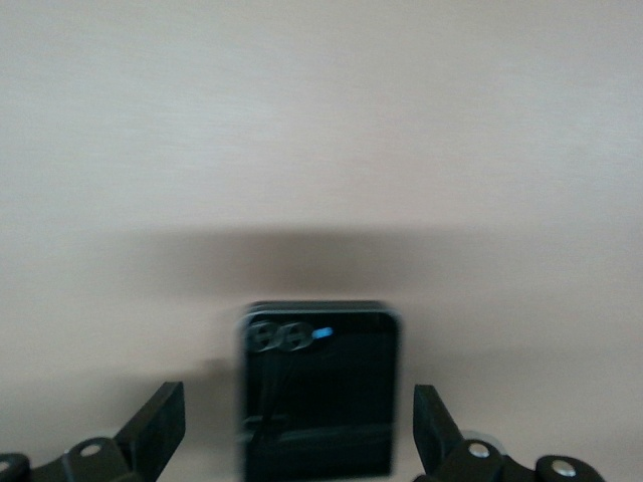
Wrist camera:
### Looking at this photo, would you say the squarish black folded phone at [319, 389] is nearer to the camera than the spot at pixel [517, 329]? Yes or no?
Yes

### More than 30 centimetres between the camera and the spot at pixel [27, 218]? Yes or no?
No

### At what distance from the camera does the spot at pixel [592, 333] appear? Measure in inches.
About 8.1 inches

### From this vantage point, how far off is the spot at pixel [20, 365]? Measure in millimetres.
About 164 millimetres

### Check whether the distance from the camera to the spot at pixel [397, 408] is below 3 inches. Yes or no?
No

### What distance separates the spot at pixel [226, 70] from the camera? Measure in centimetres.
About 15.9 centimetres

